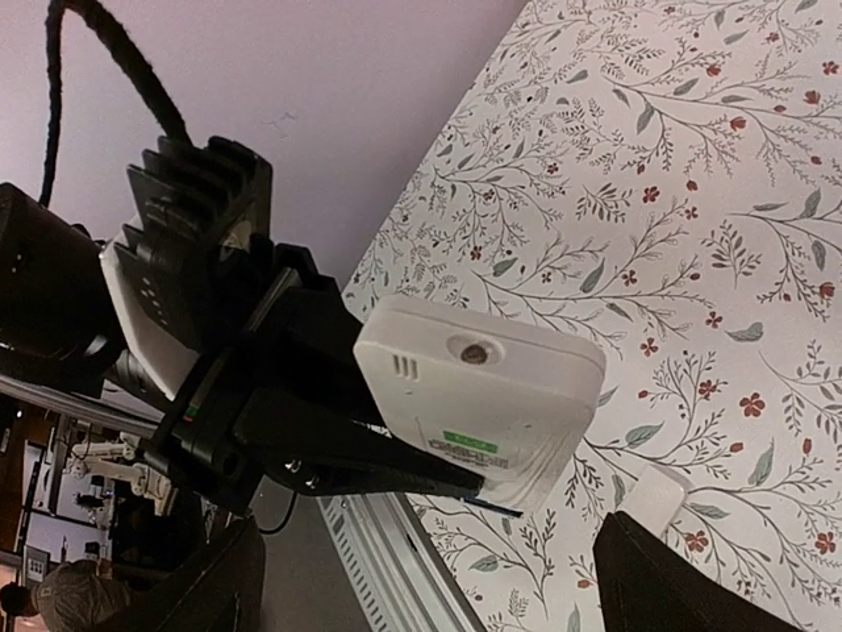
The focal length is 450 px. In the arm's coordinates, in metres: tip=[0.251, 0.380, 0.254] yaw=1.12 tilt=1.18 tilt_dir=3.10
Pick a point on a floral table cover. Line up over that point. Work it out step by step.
Floral table cover: pixel (626, 190)
Spot straight below the gripper: (687, 533)
Gap right in the picture ≈ 0.033 m (measured in the arm's xy plane; from this camera angle, the point appears left of the landing spot)
Gap up in the picture ≈ 0.285 m
Picture right, in the arm's axes = (cos(yaw), sin(yaw)) = (cos(1.12), sin(1.12)) = (0.436, 0.900)
Picture up, in the arm's axes = (-sin(yaw), cos(yaw)) = (-0.900, 0.436)
Move = gap right × picture right + gap up × picture up = 0.033 × (0.436, 0.900) + 0.285 × (-0.900, 0.436) = (-0.242, 0.154) m
Goal = tip + move = (0.251, 0.380) + (-0.242, 0.154) = (0.009, 0.534) m
Distance to move = √((-0.242)² + 0.154²) = 0.287 m
Lined up before moving (within 0.02 m)? 0.287 ≥ 0.02, so no
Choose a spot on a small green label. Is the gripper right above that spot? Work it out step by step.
Small green label: pixel (461, 440)
Spot straight below the gripper: (687, 533)
Gap right in the picture ≈ -0.001 m
Gap up in the picture ≈ 0.030 m
Picture right, in the arm's axes = (cos(yaw), sin(yaw)) = (cos(1.12), sin(1.12)) = (0.436, 0.900)
Picture up, in the arm's axes = (-sin(yaw), cos(yaw)) = (-0.900, 0.436)
Move = gap right × picture right + gap up × picture up = -0.001 × (0.436, 0.900) + 0.030 × (-0.900, 0.436) = (-0.027, 0.012) m
Goal = tip + move = (0.251, 0.380) + (-0.027, 0.012) = (0.224, 0.392) m
Distance to move = √((-0.027)² + 0.012²) = 0.030 m
Lined up (within 0.02 m)? 0.030 ≥ 0.02, so no
